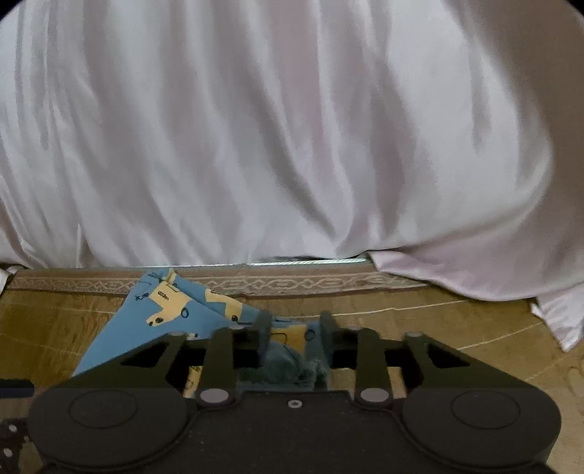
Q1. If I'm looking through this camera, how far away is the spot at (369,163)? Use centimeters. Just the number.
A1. 26.2

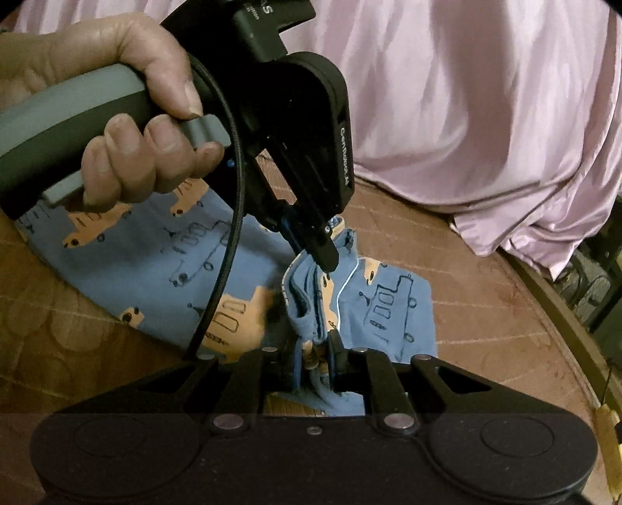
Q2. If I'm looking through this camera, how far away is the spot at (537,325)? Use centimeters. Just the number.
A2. 37.2

